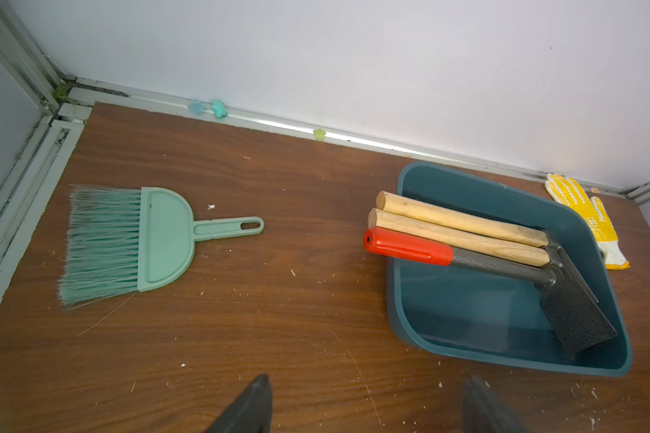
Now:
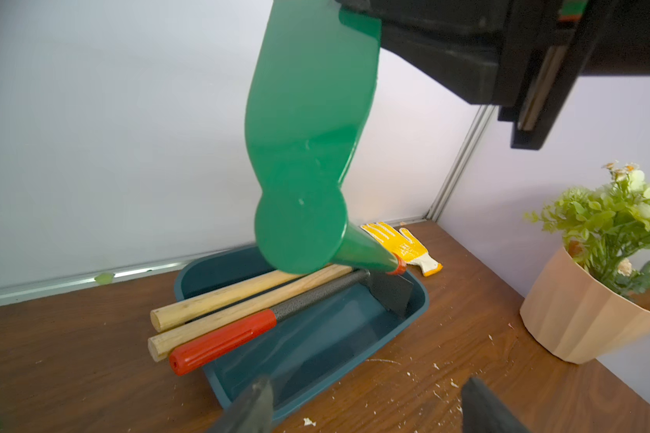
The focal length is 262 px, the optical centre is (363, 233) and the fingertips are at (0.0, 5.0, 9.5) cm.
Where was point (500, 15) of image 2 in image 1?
out of view
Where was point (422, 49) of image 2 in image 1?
out of view
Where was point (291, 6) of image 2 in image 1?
out of view
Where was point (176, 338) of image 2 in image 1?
[391, 222]
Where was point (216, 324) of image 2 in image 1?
[417, 231]
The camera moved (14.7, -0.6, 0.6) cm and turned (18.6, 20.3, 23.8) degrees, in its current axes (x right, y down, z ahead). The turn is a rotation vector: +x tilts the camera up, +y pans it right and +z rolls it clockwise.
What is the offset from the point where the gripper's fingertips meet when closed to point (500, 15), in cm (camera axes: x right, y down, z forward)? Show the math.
Match in image 1: out of view, so can't triangulate
Depth by eye ≈ 7.9 cm
Right of the camera ≈ 4.1 cm
Down from the camera ≈ -6.2 cm
From the fingertips = (right, down, depth) − fingertips = (4.1, -6.2, 7.9) − (0.0, 5.0, 9.5) = (4.1, -11.2, -1.6) cm
Would closing now pinch that exact spot? no
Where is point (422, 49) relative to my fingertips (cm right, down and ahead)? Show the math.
Match in image 1: out of view, so can't triangulate
Depth by eye ≈ 10.2 cm
Right of the camera ≈ 2.3 cm
Down from the camera ≈ -6.7 cm
From the fingertips = (right, down, depth) − fingertips = (2.3, -6.7, 10.2) − (0.0, 5.0, 9.5) = (2.3, -11.7, 0.7) cm
Would closing now pinch that exact spot? no
